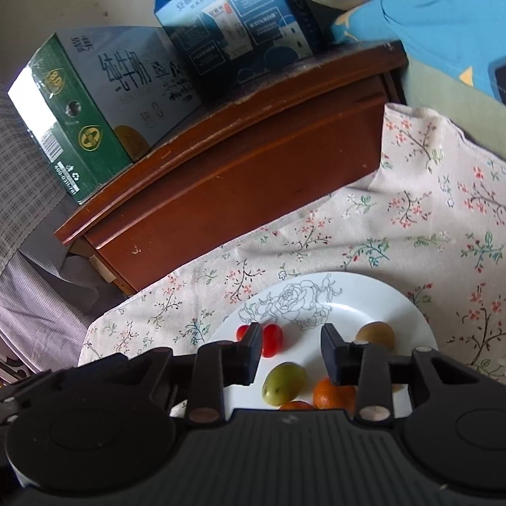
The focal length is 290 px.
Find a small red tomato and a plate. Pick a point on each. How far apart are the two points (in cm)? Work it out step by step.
Small red tomato: at (272, 332), depth ≈ 23.8 cm
Plate: at (350, 301), depth ≈ 24.0 cm
Difference across the image ≈ 7.1 cm
Depth difference = 24.0 - 23.8 = 0.2 cm
Total distance = √(difference across the image² + depth difference²) = √(7.1² + 0.2²) = 7.1 cm
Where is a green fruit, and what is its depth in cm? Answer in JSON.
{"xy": [285, 382], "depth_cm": 19.4}
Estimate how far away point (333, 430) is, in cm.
5.2
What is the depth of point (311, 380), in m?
0.209
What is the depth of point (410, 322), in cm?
19.9
